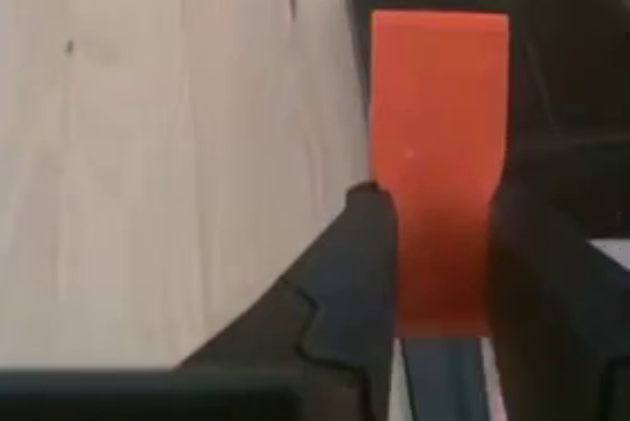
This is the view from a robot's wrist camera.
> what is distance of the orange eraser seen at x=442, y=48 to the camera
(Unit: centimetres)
The depth is 10.0 cm.
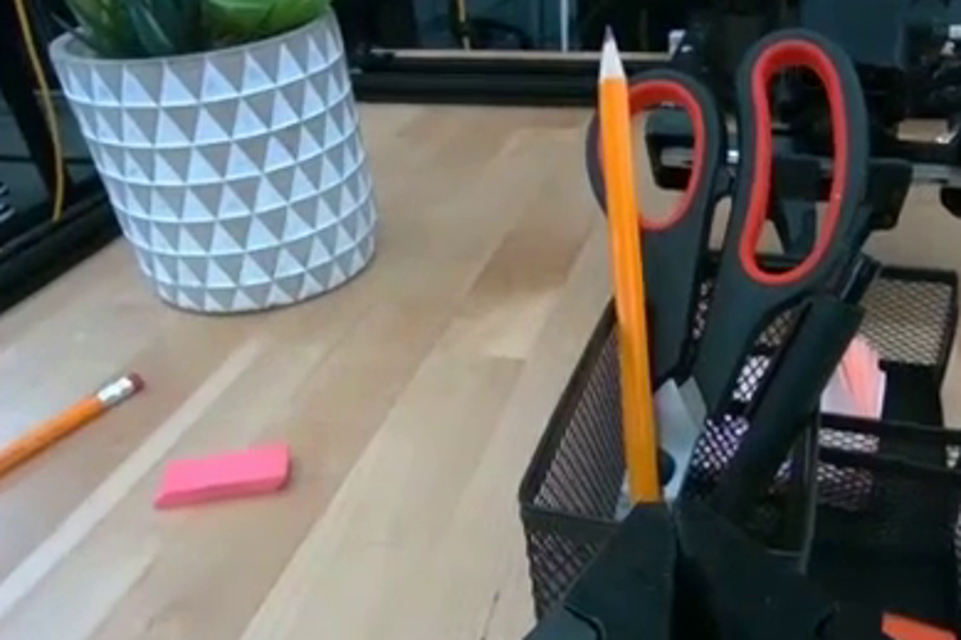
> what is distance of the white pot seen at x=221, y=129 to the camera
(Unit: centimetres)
The depth is 35.1 cm.
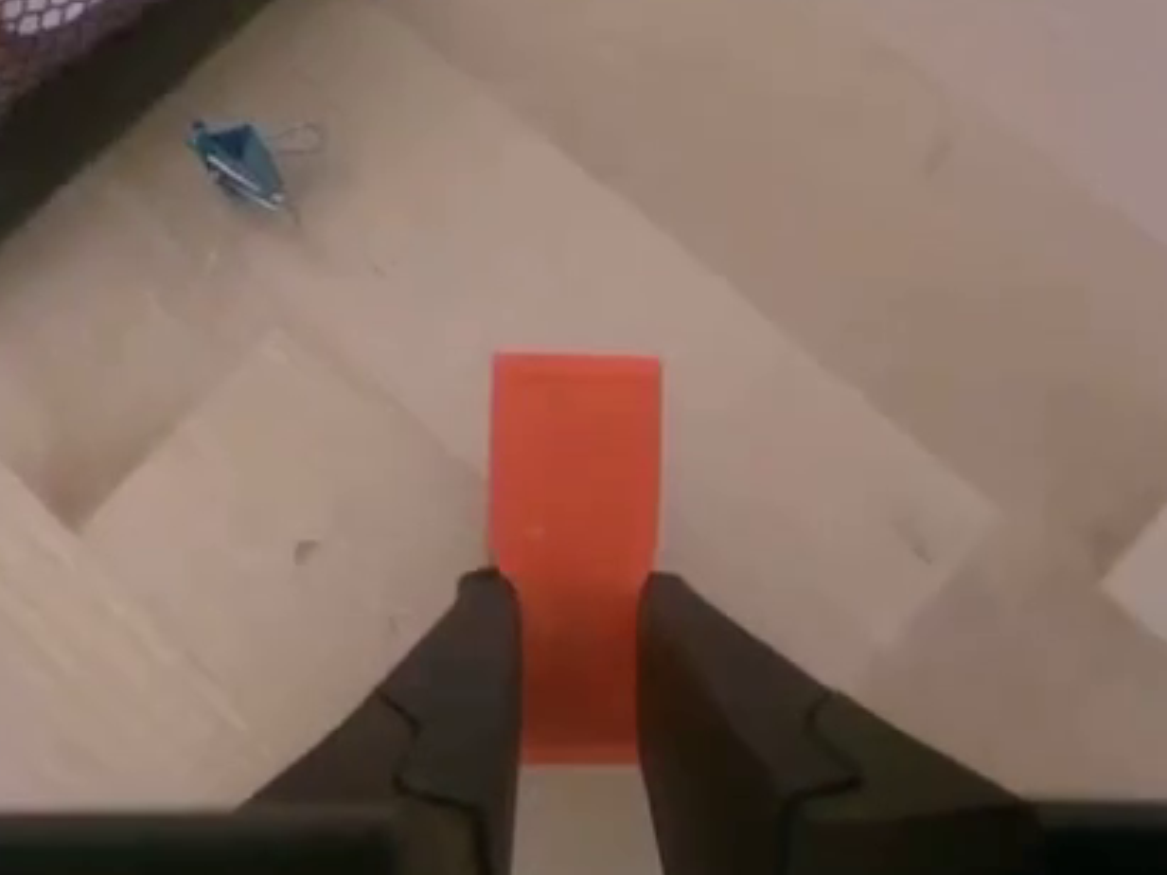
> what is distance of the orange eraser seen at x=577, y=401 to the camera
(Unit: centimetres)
The depth is 10.5 cm.
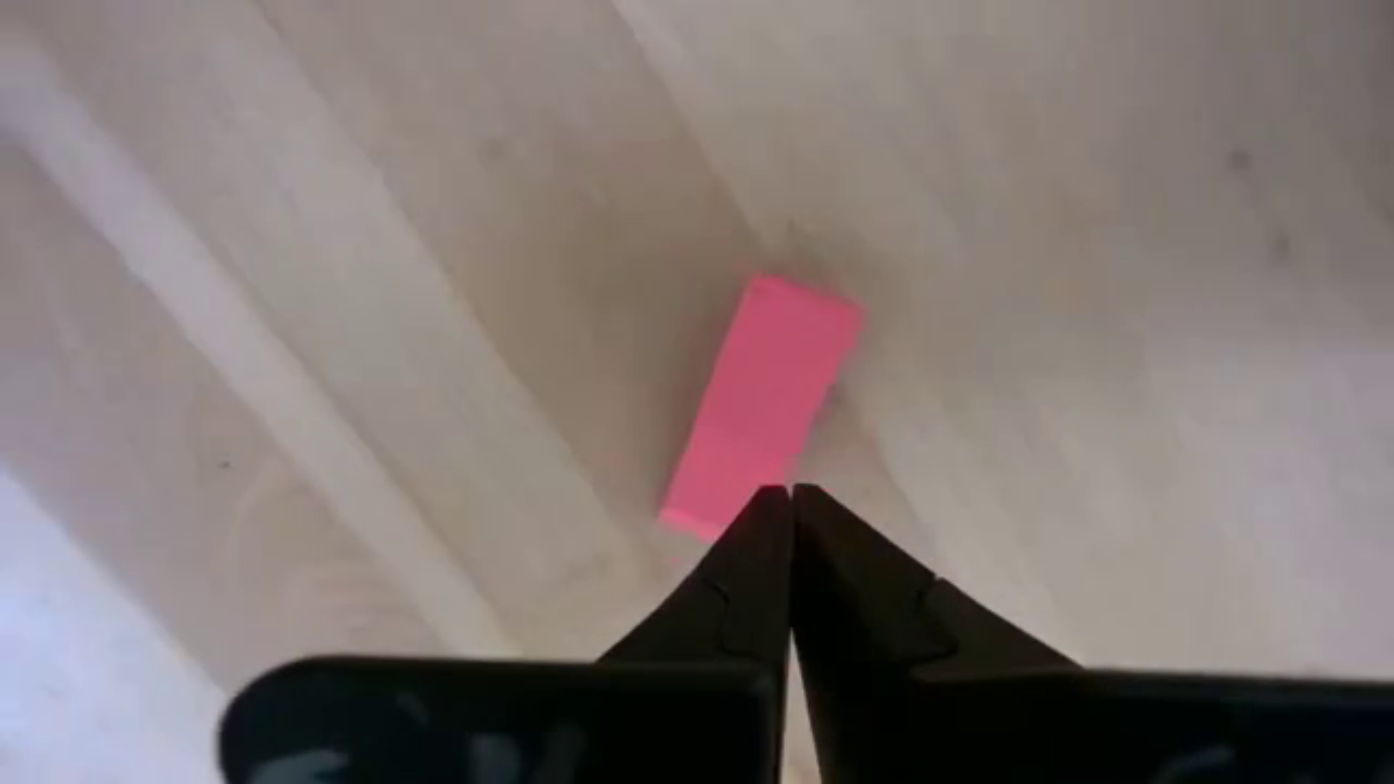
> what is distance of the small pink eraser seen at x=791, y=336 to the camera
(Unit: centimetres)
The depth is 12.1 cm.
